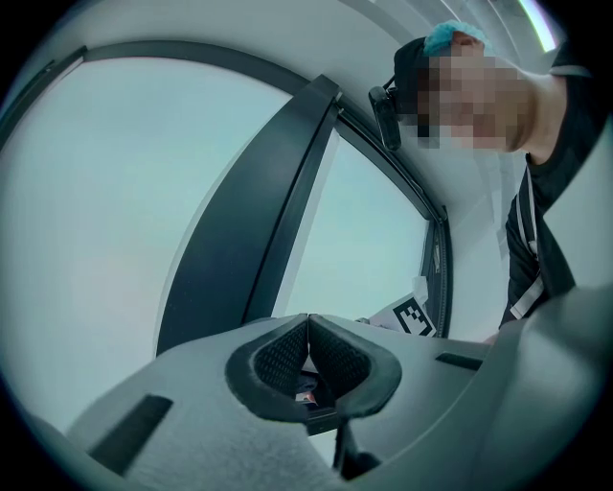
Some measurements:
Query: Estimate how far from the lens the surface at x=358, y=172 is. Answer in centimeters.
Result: The depth is 48.4 cm.
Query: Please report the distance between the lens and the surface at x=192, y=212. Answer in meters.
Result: Approximately 0.261 m.
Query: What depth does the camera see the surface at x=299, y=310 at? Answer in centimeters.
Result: Around 37.7 cm.
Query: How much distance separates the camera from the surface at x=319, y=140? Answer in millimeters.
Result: Looks like 261 mm.
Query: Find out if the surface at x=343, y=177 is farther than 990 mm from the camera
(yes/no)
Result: No
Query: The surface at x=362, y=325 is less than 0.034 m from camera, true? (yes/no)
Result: No
